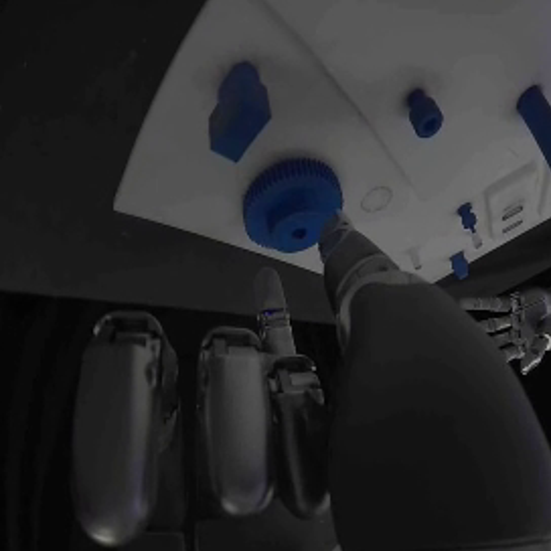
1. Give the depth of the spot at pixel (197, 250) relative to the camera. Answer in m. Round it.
The depth is 0.20 meters.
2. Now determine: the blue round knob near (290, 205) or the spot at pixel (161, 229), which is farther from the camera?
The spot at pixel (161, 229) is the farther one.
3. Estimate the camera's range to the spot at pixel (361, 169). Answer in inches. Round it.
6 inches.
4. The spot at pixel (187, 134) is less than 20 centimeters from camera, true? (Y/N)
Y
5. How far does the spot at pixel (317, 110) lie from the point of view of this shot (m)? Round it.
Close to 0.12 meters.
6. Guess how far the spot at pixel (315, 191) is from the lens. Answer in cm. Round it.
The depth is 15 centimeters.
